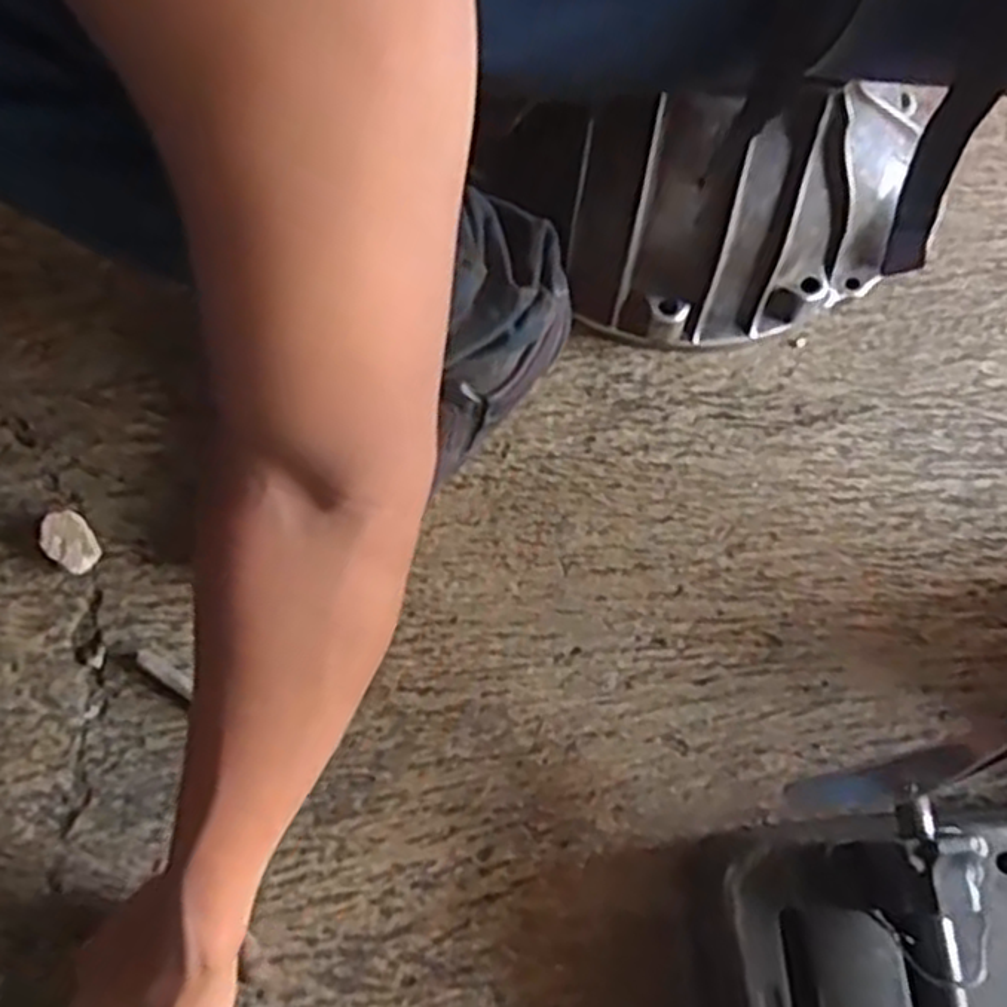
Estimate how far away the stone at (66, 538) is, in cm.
62.1
